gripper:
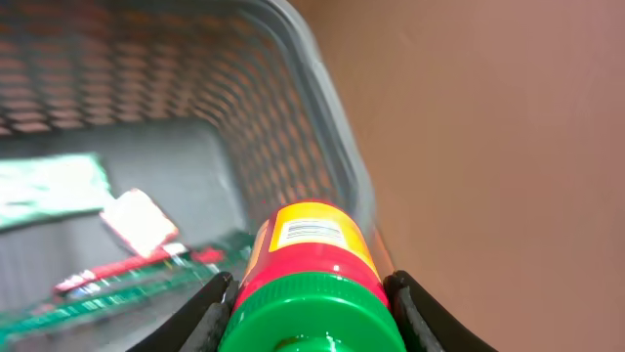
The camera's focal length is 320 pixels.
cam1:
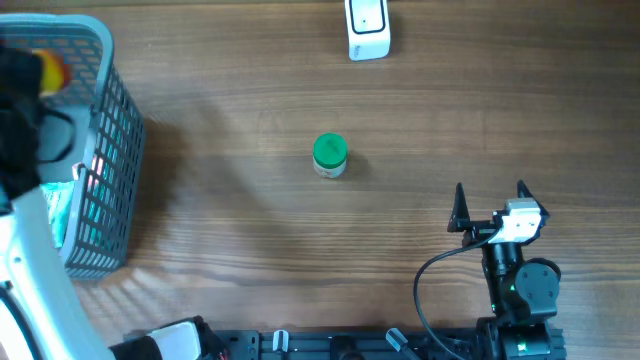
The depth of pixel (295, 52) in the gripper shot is 0.350 meters.
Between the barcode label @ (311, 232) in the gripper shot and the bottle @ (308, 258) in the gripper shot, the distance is 0.017 meters.
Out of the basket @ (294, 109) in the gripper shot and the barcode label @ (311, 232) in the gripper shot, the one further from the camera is the basket.
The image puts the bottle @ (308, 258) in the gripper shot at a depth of 0.075 meters.
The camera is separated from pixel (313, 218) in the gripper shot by 0.103 meters.
